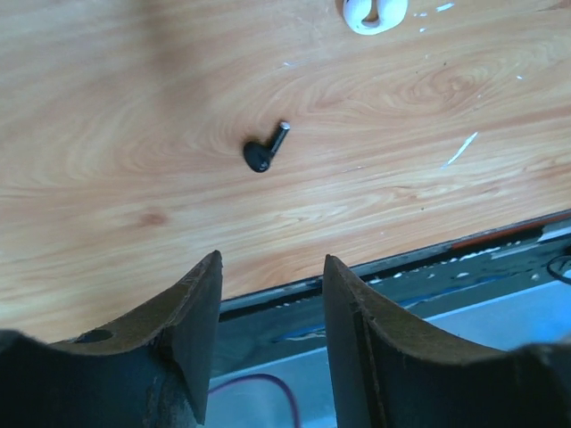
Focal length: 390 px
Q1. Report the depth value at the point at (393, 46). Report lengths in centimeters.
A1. about 19.7 cm

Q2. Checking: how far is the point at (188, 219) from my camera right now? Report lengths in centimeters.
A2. about 25.0 cm

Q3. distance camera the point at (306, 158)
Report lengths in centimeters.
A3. about 23.8 cm

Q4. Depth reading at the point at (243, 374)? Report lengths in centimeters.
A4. about 46.0 cm

